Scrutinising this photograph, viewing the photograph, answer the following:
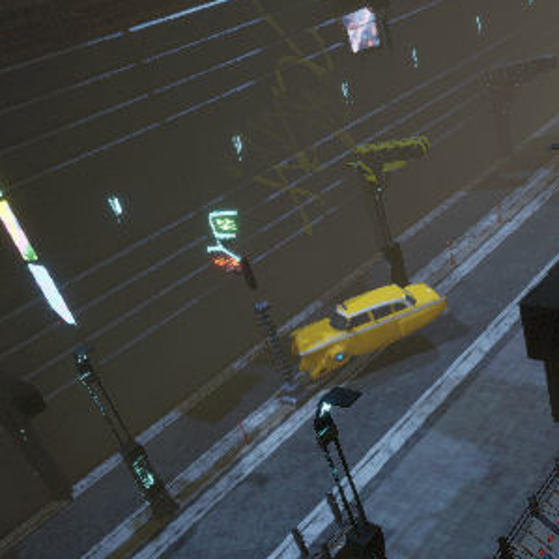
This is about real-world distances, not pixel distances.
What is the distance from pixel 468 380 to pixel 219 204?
11.0 m

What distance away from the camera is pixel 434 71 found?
3162cm

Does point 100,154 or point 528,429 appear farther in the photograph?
point 100,154

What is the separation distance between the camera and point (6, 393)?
14838mm

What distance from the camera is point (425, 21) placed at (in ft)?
100

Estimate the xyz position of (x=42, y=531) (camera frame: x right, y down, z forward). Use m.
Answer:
(-7.21, 7.71, 17.34)

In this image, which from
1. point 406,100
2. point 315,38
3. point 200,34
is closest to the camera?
point 200,34

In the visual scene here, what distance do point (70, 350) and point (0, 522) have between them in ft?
18.7

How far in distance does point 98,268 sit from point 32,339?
10.0ft

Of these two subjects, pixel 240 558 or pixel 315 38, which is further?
pixel 315 38

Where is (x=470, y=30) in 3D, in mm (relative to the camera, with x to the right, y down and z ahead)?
(10079, -12825, 33526)

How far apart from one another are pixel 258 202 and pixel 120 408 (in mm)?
9530

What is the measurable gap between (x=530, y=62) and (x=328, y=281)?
16.5m

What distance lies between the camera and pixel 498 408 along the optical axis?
51.7 ft

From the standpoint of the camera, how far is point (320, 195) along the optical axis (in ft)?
86.5

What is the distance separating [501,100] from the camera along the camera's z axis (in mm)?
34409

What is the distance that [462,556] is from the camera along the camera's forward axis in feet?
38.8

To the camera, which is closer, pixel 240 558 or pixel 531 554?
pixel 531 554

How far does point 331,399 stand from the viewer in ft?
28.0

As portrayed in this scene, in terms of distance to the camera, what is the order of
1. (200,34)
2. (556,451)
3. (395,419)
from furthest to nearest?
(200,34), (395,419), (556,451)

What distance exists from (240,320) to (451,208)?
1375cm

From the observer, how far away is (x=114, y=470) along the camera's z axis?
1915 centimetres

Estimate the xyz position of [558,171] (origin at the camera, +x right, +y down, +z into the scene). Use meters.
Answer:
(13.98, -5.21, 30.90)
